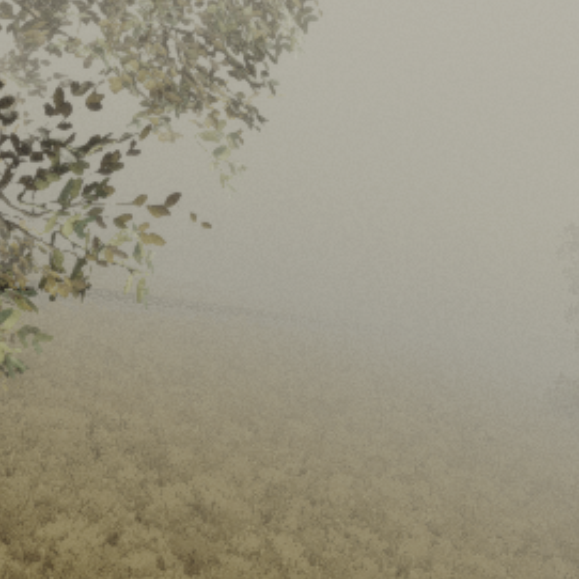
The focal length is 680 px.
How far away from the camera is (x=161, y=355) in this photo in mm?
23946

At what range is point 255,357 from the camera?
99.9ft

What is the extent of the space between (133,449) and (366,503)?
5.14 meters

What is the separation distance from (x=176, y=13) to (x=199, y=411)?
13238 mm

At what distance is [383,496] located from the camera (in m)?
16.7

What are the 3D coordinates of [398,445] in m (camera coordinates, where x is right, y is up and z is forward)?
(3.08, -4.72, 21.20)

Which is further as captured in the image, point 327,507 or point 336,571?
point 327,507

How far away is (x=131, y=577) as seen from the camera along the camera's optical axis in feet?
29.5

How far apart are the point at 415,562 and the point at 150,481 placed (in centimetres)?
518

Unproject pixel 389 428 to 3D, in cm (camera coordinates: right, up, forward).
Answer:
(313, -467, 2348)

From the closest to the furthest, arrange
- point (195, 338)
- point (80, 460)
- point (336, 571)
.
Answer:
point (336, 571), point (80, 460), point (195, 338)

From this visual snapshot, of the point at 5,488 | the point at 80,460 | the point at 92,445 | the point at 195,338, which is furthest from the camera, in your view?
the point at 195,338

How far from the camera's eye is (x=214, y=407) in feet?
66.4

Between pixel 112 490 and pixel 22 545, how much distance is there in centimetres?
287

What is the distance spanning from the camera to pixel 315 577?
1111cm

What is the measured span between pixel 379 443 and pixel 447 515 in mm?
5257

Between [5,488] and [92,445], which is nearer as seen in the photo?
[5,488]

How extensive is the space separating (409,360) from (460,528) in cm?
3319

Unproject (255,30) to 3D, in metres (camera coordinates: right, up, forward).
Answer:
(-0.46, 2.97, 8.04)

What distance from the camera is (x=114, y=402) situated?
16.9 meters

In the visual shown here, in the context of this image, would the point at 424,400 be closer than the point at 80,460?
No

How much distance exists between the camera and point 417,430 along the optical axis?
25307mm
